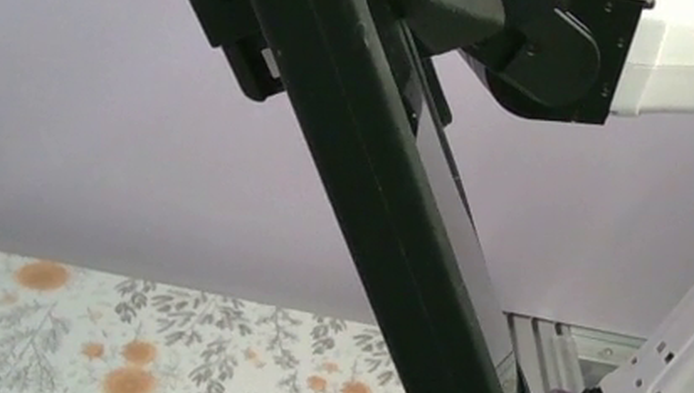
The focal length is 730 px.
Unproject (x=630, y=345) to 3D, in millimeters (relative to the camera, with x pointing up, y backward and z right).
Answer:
(-178, -823, 340)

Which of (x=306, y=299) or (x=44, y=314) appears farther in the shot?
(x=306, y=299)

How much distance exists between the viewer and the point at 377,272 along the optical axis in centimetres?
8.7

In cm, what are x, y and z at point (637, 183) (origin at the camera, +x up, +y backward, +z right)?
(1.5, -75.0, 31.3)

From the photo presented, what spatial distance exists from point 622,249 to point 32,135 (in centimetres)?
63.0

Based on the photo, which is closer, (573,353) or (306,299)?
(573,353)

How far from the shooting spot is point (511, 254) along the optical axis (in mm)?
803

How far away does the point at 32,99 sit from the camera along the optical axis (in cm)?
77.2

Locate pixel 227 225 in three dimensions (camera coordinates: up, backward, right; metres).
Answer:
(-0.033, -0.816, -0.125)

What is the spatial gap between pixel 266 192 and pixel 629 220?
15.57 inches

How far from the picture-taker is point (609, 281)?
807mm

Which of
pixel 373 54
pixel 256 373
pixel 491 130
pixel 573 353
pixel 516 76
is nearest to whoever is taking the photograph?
pixel 373 54

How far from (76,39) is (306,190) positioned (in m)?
0.255

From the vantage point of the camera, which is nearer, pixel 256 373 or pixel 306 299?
pixel 256 373

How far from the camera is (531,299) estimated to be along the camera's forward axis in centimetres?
82.9

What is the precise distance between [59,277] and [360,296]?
30.7cm

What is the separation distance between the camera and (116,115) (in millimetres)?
770

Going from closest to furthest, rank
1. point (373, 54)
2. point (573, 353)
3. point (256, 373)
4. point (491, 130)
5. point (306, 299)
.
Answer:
1. point (373, 54)
2. point (256, 373)
3. point (491, 130)
4. point (573, 353)
5. point (306, 299)

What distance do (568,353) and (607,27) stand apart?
579 mm

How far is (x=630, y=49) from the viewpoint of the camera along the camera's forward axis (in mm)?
302

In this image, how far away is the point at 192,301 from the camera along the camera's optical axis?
767 millimetres

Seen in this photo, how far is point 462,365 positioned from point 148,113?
0.716 m

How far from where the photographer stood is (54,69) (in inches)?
29.73
